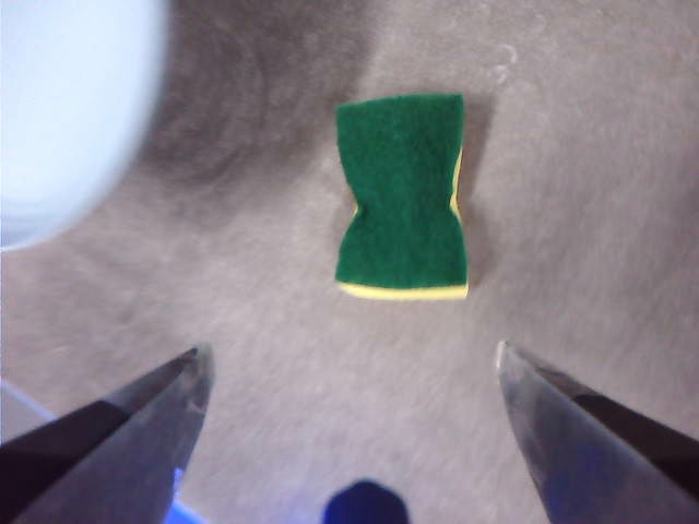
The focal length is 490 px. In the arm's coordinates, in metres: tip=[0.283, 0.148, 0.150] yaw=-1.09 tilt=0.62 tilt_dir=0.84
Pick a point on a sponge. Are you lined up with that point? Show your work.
Sponge: at (399, 142)
Spot straight below the gripper: (417, 359)
Offset right in the image ≈ -0.004 m
Offset up in the image ≈ 0.108 m
Image right, in the arm's axes = (cos(yaw), sin(yaw)) = (cos(-1.09), sin(-1.09)) = (0.462, -0.887)
Image up, in the arm's axes = (-sin(yaw), cos(yaw)) = (0.887, 0.462)
Move = offset right × image right + offset up × image up = -0.004 × (0.462, -0.887) + 0.108 × (0.887, 0.462) = (0.094, 0.053) m
Goal = tip + move = (0.283, 0.148) + (0.094, 0.053) = (0.377, 0.201) m
Length of the move = √(0.094² + 0.053²) = 0.108 m
Lined up (within 0.02 m)? 0.108 ≥ 0.02, so no
